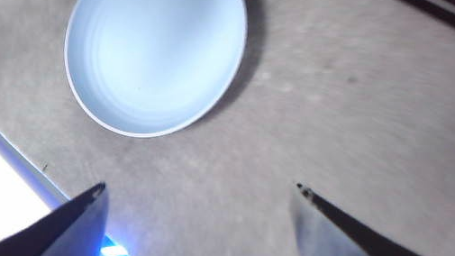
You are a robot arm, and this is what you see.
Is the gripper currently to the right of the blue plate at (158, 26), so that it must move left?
Yep
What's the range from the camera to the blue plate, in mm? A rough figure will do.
423
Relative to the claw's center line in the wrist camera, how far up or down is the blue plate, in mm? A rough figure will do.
up: 5
